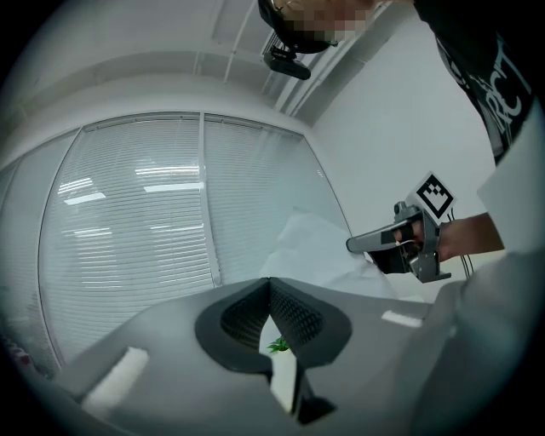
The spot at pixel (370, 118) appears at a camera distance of 87.7 centimetres.
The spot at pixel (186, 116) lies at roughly 73.0 centimetres from the camera.
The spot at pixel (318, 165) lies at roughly 122.9 centimetres from the camera.
